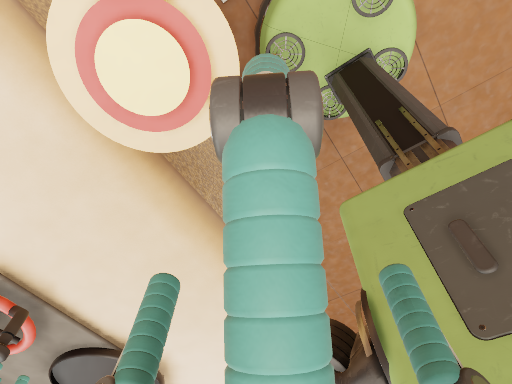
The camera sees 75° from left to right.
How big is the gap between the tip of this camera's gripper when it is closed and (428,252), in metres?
0.18

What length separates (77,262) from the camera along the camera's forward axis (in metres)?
0.47

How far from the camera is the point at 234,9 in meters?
1.29

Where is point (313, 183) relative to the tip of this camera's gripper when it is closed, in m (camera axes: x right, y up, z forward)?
(0.000, 0.014, -0.087)

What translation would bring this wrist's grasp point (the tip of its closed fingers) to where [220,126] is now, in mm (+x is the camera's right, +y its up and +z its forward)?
(-12, 23, -85)

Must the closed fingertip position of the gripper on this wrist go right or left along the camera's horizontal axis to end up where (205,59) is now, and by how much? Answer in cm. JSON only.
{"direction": "left", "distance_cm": 4.8}

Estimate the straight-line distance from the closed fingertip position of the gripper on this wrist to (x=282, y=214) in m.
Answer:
0.09

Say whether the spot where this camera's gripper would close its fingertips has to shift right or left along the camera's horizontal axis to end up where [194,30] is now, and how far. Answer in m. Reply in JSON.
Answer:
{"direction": "left", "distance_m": 0.055}

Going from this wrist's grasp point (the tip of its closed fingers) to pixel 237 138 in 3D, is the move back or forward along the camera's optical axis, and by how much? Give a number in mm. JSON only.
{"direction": "back", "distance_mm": 86}

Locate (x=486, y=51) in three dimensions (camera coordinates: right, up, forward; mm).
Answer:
(939, 572, 1364)

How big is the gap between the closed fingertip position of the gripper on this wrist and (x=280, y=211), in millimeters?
91

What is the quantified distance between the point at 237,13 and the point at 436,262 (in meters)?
1.30

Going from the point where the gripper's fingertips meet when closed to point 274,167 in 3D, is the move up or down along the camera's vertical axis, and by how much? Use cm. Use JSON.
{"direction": "up", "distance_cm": 1.6}

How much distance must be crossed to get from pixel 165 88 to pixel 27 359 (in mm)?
584

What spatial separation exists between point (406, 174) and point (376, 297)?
139 millimetres

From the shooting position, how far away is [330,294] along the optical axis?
2242mm

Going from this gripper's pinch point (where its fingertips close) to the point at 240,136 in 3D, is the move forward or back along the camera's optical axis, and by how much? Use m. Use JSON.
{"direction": "back", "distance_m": 0.087}

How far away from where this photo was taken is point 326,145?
1.62 metres

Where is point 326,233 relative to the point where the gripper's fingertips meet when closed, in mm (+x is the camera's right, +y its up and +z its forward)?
(400, -227, 1803)

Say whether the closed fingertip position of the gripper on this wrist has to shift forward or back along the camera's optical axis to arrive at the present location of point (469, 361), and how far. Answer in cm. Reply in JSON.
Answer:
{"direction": "forward", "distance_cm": 6.5}
